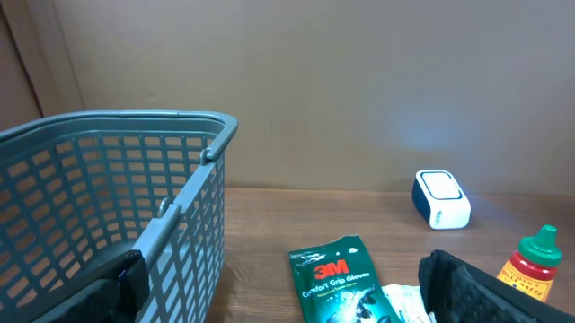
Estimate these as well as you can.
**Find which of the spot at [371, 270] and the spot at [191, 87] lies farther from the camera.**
The spot at [191, 87].

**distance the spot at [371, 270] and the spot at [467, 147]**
44.1 cm.

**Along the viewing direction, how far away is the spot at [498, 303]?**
6.5 cm.

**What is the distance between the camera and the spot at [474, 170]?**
73.6 cm.

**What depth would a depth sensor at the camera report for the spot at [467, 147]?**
71.0 cm.

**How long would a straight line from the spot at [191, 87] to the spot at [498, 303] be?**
72.2 cm.

